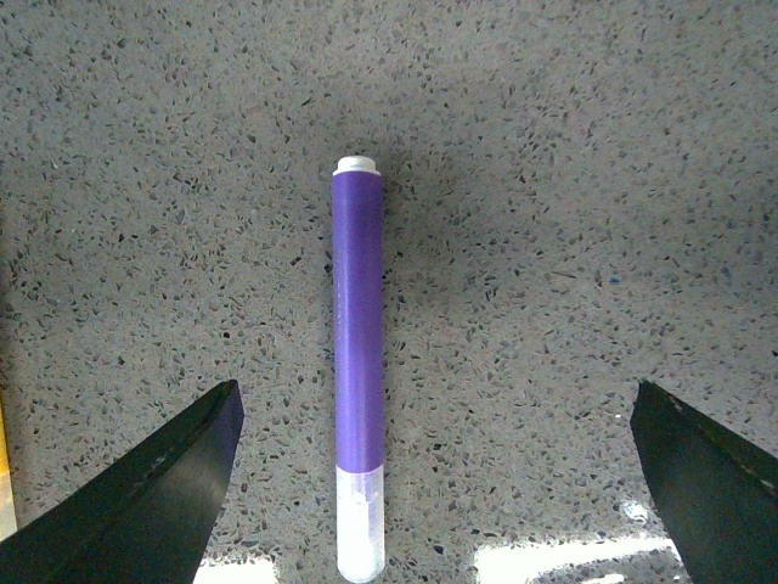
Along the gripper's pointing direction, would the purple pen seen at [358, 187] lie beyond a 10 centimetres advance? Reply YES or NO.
NO.
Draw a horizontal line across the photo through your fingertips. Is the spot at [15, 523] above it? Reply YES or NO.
NO.
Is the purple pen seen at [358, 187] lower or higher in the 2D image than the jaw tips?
The purple pen seen at [358, 187] is higher in the 2D image.
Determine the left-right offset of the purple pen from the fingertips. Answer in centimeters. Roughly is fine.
I'd say 2 centimetres left.
